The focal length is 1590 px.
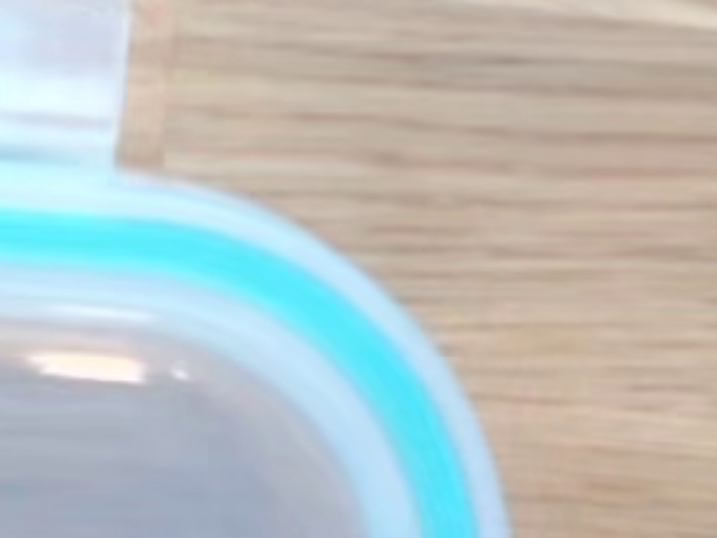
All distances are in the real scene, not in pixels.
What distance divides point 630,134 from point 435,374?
0.041 meters

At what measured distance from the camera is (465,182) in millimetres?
208

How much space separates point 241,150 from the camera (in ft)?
0.669

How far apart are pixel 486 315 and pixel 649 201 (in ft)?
0.086

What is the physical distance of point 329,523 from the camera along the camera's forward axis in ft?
0.687

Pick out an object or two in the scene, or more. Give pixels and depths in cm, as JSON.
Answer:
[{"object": "counter", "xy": [651, 38], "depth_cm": 21.1}]

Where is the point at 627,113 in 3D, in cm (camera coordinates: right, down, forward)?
(3.5, -2.1, 21.1)

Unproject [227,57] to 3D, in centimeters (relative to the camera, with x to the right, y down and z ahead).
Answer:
(-1.7, -2.7, 20.3)

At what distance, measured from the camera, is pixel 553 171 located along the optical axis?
21.0 centimetres

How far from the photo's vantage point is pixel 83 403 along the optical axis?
20.4 cm

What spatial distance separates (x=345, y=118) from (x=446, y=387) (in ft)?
0.123

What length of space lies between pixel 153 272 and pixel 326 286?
22 mm

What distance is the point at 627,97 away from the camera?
0.211 m

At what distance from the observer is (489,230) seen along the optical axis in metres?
0.209

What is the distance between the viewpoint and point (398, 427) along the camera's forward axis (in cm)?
21.0
